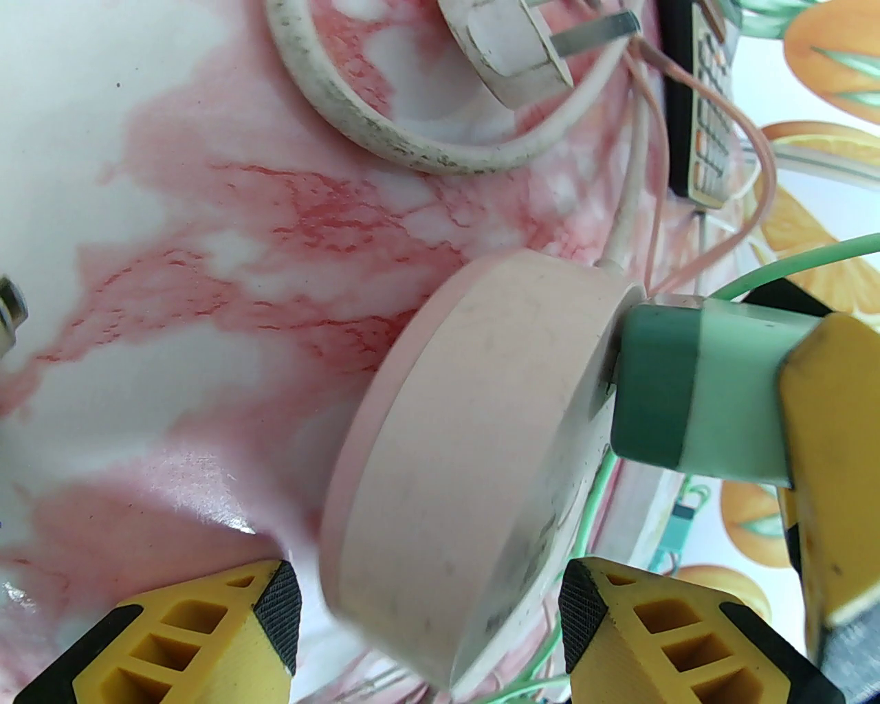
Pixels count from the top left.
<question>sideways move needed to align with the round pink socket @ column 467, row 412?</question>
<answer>11 millimeters to the right.</answer>
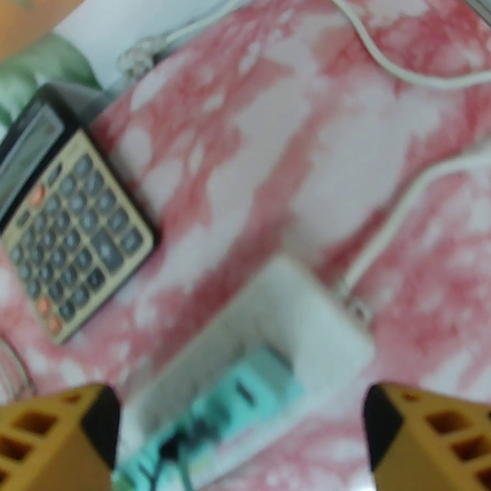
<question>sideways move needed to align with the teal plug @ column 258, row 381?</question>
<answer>5 millimeters to the right.</answer>
